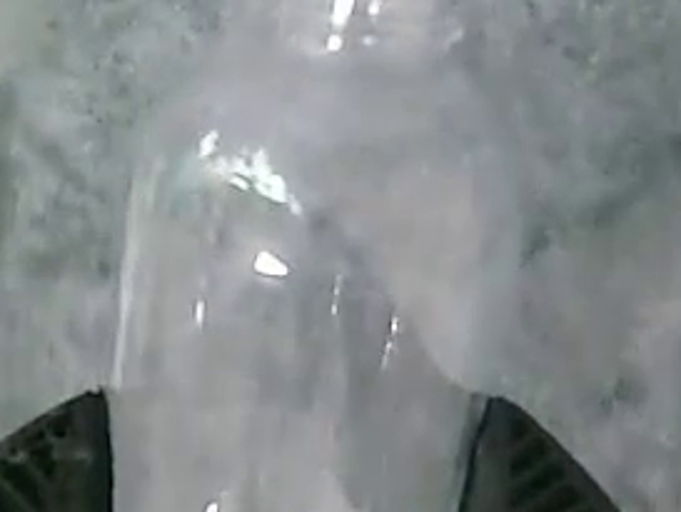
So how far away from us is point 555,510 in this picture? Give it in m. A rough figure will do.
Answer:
0.12 m.
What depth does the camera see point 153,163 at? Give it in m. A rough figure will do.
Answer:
0.16 m.
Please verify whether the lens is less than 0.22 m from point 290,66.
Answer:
Yes.
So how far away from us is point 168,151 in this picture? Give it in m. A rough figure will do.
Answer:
0.16 m.
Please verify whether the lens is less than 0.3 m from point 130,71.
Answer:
Yes.
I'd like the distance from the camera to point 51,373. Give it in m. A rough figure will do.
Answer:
0.17 m.
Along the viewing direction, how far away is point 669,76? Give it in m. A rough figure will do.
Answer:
0.16 m.
